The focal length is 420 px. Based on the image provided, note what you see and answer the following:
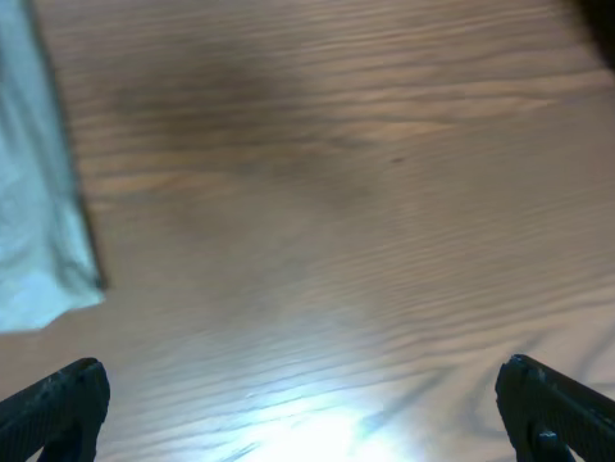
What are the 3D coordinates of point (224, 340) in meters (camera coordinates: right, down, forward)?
(-0.058, 0.077, 0.293)

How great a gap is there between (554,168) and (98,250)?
36.5 cm

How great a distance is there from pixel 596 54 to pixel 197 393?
17.27 inches

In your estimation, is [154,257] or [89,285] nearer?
[89,285]

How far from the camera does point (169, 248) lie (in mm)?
295

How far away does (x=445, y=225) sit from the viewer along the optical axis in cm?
32.9

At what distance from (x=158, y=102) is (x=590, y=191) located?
0.359m

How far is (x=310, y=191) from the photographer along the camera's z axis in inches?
12.44

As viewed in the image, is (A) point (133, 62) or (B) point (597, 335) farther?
(B) point (597, 335)

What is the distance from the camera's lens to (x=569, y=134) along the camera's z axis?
35.7cm

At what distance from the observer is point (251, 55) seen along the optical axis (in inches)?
12.71

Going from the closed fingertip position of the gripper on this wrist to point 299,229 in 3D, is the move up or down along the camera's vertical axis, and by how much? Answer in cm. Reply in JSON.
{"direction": "up", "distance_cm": 3.5}

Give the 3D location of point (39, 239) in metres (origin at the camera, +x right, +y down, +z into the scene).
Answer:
(-0.162, 0.005, 0.247)

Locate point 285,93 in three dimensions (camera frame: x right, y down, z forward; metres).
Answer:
(-0.018, -0.107, 0.323)

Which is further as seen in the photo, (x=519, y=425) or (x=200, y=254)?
(x=200, y=254)

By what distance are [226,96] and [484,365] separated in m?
0.285

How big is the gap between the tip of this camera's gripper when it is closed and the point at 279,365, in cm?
21.1

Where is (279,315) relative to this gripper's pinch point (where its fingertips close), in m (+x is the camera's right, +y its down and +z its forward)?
(-0.018, 0.027, 0.206)

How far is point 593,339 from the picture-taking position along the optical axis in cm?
33.5

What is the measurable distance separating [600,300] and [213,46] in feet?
1.220

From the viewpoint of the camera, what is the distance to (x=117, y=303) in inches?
11.23

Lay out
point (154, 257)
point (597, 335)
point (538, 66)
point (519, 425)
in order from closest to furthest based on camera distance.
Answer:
point (519, 425) < point (154, 257) < point (597, 335) < point (538, 66)

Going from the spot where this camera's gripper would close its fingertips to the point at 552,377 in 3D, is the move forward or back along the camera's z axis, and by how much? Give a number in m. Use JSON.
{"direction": "back", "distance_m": 0.017}

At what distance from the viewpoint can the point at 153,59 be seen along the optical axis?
0.311 meters

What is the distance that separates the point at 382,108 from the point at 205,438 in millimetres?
277

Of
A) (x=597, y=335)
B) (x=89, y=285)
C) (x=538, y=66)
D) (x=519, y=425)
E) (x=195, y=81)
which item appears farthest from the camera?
(x=538, y=66)

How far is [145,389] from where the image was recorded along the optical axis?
0.281 meters
